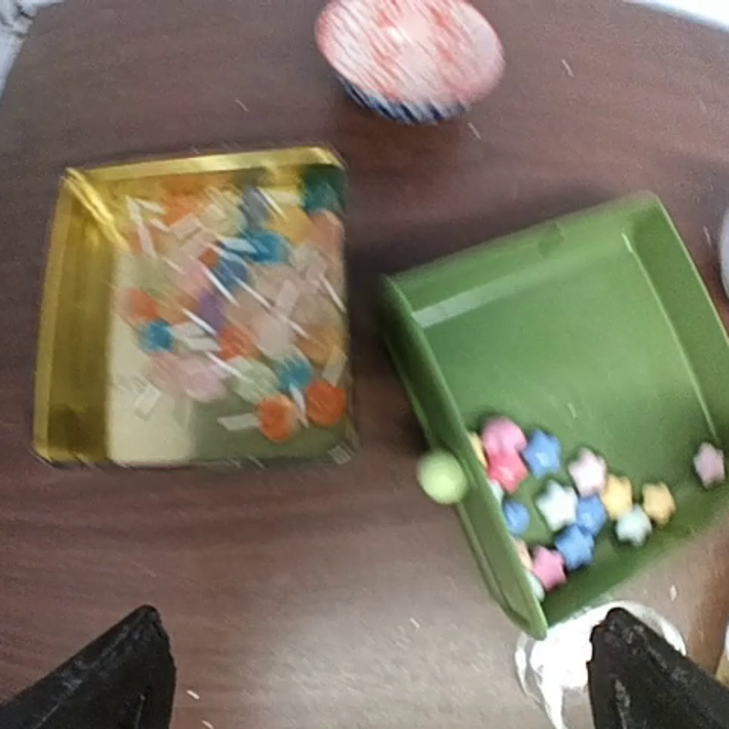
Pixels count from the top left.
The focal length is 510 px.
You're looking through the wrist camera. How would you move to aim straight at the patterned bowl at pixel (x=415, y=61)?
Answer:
right by 2.5 cm / up by 16.6 cm
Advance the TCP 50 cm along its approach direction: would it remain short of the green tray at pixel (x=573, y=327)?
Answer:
no
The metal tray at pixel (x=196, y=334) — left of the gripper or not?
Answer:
yes
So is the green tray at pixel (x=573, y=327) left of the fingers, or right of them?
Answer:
right
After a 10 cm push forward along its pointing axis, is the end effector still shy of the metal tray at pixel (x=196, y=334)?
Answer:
yes
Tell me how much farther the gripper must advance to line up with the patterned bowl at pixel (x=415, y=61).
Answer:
33.1 cm
